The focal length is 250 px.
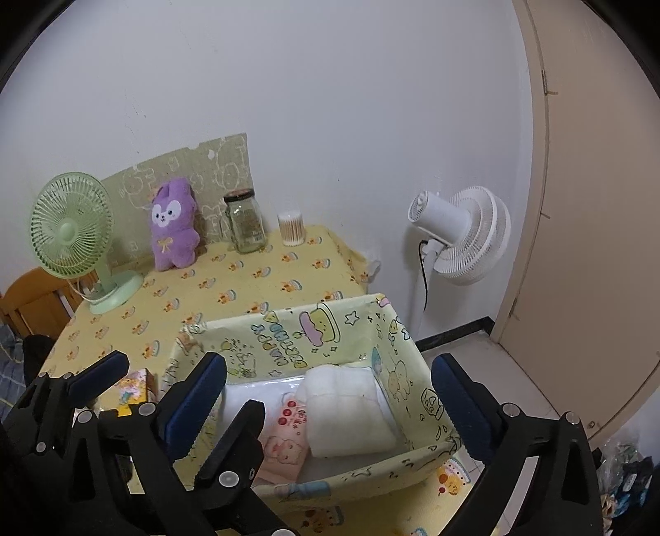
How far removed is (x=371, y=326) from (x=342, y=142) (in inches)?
21.50

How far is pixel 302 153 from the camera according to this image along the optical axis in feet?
1.94

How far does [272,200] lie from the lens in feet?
2.10

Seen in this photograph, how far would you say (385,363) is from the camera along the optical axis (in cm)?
21.5

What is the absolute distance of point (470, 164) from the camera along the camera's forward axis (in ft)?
2.28

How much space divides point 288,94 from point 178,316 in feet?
1.84

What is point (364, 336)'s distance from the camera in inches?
9.66

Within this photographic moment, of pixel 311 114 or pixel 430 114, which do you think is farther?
pixel 430 114

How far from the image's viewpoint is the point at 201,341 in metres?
0.21

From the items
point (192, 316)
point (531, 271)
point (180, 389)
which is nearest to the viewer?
point (180, 389)

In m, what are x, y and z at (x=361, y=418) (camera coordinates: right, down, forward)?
(0.028, 0.112, 0.190)

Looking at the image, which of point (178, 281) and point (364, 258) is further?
point (364, 258)

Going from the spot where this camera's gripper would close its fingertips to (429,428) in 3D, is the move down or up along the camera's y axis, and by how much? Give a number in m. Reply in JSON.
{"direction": "down", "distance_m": 0.061}

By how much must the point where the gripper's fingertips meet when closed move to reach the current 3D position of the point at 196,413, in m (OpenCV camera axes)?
(-0.051, 0.012, -0.052)

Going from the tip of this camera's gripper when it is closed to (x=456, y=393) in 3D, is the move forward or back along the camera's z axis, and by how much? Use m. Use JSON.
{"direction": "back", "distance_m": 0.045}

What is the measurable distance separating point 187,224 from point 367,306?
50.3 centimetres

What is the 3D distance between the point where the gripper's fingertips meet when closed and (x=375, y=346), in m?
0.12

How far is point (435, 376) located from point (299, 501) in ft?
0.33

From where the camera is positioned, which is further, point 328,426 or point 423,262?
point 423,262

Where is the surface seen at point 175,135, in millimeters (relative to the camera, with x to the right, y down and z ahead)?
(-388, -377, 475)

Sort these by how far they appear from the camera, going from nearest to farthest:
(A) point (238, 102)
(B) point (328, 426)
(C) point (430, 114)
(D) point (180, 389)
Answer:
(D) point (180, 389)
(B) point (328, 426)
(A) point (238, 102)
(C) point (430, 114)

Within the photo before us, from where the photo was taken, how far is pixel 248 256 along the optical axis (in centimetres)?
55.5

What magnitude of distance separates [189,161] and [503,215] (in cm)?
80.5

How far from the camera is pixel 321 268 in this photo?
47.9cm

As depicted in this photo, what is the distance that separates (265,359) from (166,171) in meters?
0.59

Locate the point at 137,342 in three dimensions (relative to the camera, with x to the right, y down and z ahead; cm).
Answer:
(-32.0, 9.8, 33.2)

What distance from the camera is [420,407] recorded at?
0.15 metres
